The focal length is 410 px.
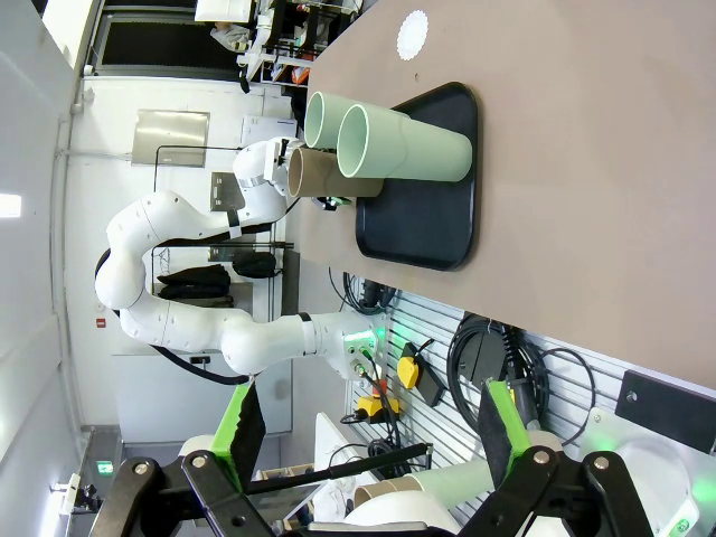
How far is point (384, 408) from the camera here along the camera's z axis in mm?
922

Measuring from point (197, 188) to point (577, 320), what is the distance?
4117 mm

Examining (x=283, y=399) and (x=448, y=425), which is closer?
(x=448, y=425)

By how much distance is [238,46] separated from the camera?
128.28 inches

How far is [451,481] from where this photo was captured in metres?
0.608

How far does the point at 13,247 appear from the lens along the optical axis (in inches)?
86.93

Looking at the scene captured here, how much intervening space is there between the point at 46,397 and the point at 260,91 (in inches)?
149.69

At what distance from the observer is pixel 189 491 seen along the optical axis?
9.4 cm

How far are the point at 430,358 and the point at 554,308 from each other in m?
0.465

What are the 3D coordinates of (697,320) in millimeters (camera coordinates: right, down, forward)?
(274, 34, 242)

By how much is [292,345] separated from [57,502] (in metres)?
3.463

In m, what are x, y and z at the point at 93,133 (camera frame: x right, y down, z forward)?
(-2.687, -1.461, 3.261)

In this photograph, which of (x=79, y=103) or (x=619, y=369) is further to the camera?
(x=79, y=103)

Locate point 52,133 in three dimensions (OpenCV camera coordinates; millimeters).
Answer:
(-2767, -1302, 2701)

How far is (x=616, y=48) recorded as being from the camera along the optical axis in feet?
0.937

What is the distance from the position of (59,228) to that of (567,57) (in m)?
4.177

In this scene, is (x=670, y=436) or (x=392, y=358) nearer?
(x=670, y=436)

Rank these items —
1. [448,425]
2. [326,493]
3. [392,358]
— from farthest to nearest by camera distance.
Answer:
[326,493] → [392,358] → [448,425]

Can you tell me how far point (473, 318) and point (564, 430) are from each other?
24.9 centimetres

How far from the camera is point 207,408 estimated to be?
3941 mm

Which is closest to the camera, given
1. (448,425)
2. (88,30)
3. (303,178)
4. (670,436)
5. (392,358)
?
(670,436)

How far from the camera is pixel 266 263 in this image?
4.089 meters

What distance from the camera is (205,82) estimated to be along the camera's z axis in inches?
147.09
